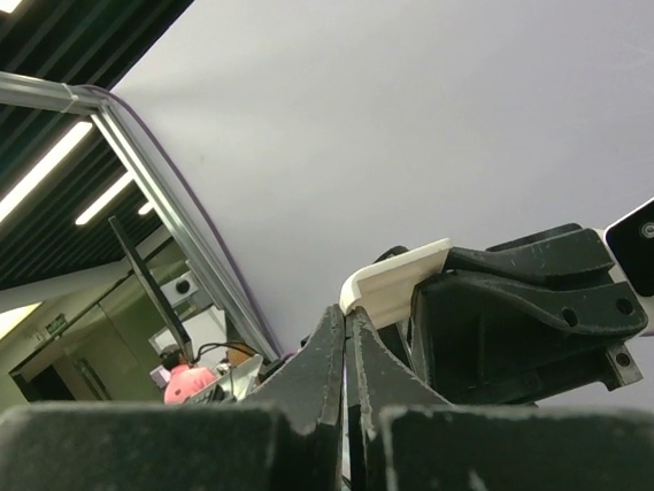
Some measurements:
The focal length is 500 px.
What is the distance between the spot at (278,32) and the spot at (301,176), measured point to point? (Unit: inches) approximately 8.5in
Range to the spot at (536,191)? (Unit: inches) approximately 26.6in
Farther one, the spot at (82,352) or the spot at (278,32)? the spot at (82,352)
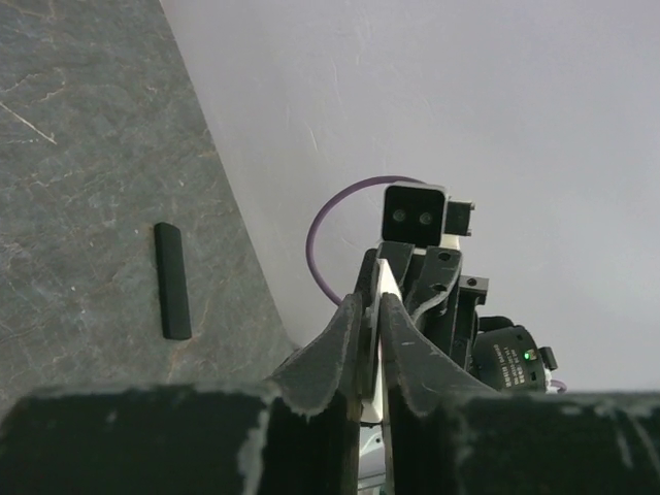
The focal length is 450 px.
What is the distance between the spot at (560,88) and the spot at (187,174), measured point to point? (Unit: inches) approximately 23.9in
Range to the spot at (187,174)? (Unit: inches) approximately 27.7in
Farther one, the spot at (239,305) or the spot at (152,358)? the spot at (239,305)
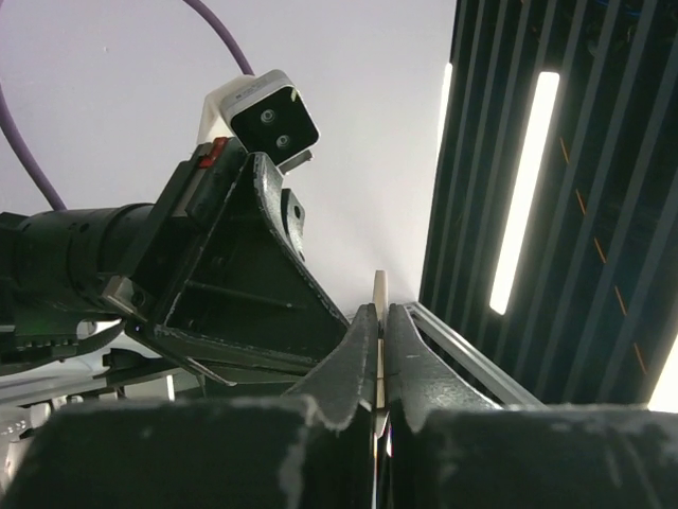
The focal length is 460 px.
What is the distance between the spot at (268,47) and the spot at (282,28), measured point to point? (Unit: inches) approximately 1.4in
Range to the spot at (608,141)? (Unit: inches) approximately 79.4in
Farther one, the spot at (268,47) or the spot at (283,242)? the spot at (268,47)
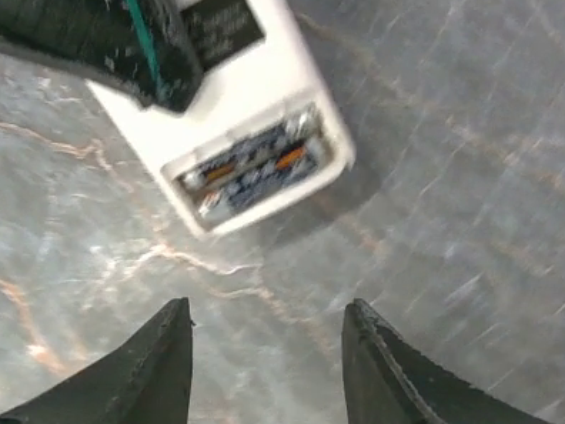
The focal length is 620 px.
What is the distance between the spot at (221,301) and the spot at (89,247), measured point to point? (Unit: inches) approximately 2.2in
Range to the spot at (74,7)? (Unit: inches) approximately 5.4in
